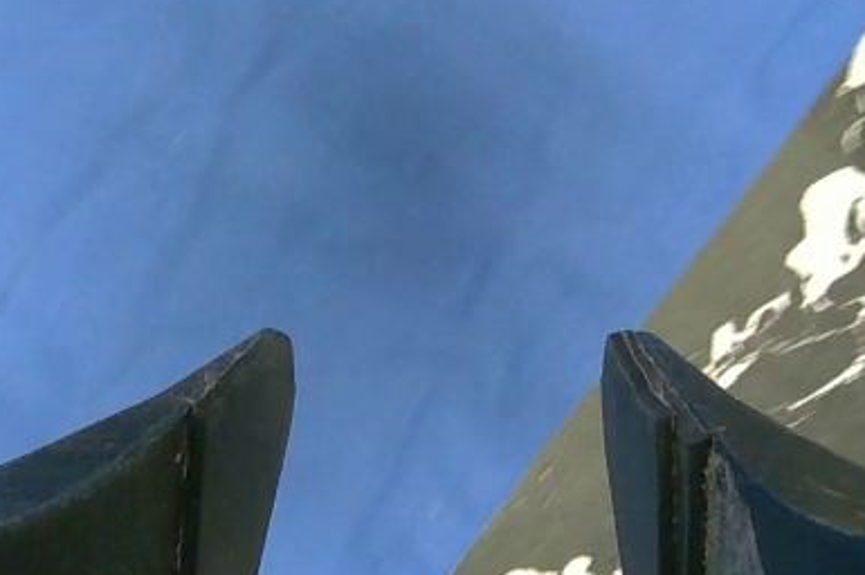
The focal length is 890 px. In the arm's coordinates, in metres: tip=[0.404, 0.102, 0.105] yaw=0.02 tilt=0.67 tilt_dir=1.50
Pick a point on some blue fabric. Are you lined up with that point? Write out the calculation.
Blue fabric: pixel (380, 30)
Spot straight below the gripper: (431, 241)
Gap right in the picture ≈ -0.012 m
Gap up in the picture ≈ 0.054 m
Picture right, in the arm's axes = (cos(yaw), sin(yaw)) = (cos(0.02), sin(0.02)) = (1.000, 0.020)
Picture up, in the arm's axes = (-sin(yaw), cos(yaw)) = (-0.020, 1.000)
Move = gap right * picture right + gap up * picture up = -0.012 * (1.000, 0.020) + 0.054 * (-0.020, 1.000) = (-0.013, 0.054) m
New position = tip + move = (0.404, 0.102) + (-0.013, 0.054) = (0.391, 0.156) m
Distance to move = sqrt((-0.013)^2 + 0.054^2) = 0.056 m
Lined up (within 0.02 m)? 0.056 >= 0.02, so no
